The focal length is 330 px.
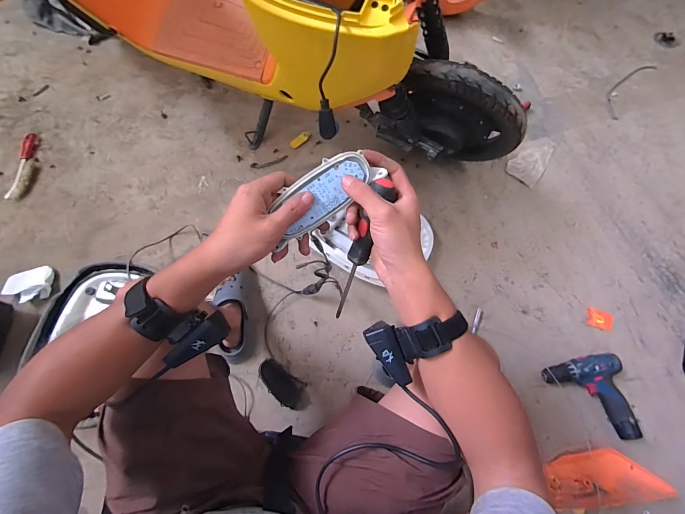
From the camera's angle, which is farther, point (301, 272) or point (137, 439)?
point (301, 272)

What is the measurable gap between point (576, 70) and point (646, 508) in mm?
1311

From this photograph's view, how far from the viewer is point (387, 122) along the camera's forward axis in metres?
0.834

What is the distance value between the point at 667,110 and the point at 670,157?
198 mm

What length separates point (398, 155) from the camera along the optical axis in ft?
3.377

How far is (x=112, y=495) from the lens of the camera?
0.390 meters

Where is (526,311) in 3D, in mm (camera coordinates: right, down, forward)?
(492, 145, 879)

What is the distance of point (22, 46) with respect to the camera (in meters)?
1.092

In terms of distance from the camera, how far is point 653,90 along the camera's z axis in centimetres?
115.1

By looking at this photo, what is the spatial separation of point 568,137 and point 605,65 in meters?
0.389

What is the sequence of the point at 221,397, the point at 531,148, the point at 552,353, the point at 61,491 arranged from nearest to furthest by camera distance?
1. the point at 61,491
2. the point at 221,397
3. the point at 552,353
4. the point at 531,148

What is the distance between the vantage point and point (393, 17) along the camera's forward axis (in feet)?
1.542

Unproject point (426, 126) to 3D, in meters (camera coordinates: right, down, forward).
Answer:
(0.208, -0.325, 0.816)

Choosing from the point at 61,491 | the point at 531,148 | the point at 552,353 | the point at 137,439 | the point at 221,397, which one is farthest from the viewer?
the point at 531,148

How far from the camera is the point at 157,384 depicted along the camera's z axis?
387 mm

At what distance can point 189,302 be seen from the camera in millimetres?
326

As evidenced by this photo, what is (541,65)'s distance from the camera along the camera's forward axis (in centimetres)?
116.9

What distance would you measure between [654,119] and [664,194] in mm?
286

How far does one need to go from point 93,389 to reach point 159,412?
102 mm

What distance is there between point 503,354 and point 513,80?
3.109 feet

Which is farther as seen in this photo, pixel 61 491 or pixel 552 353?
pixel 552 353

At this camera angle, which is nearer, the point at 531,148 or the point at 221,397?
the point at 221,397

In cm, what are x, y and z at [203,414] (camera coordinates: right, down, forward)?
(-19.0, 21.5, 44.9)
